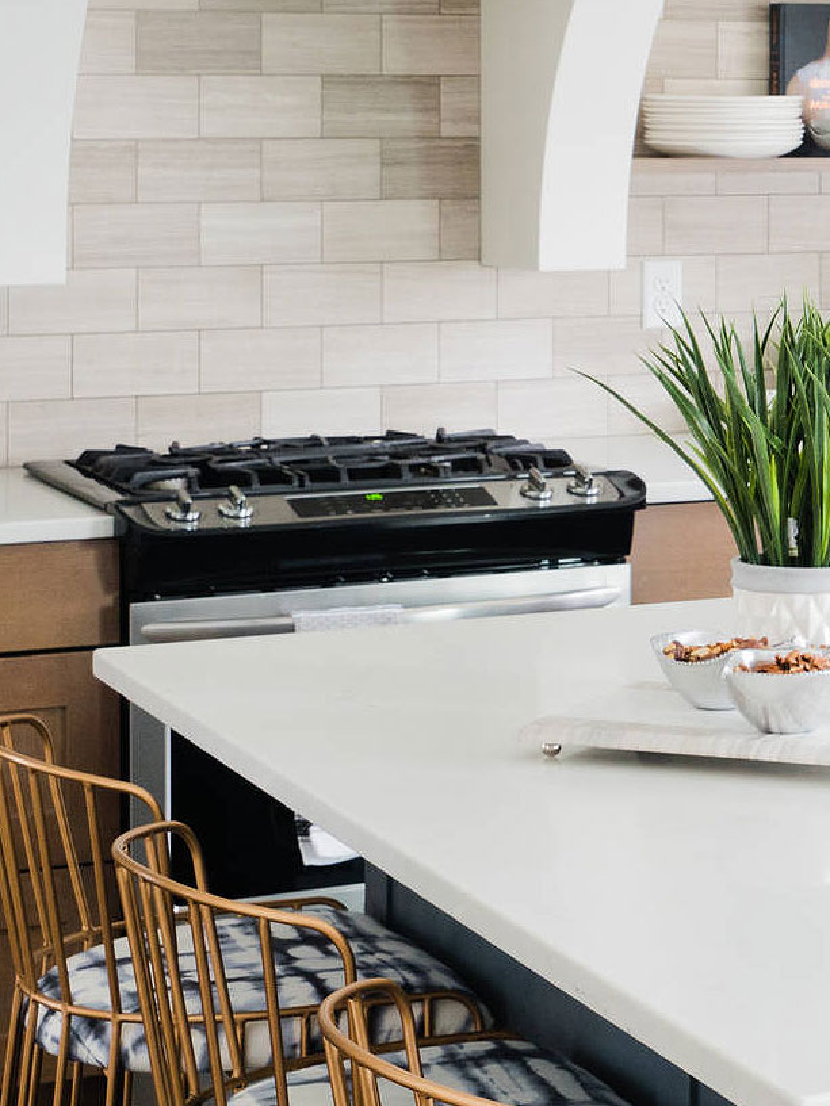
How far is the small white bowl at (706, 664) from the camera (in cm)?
219.7
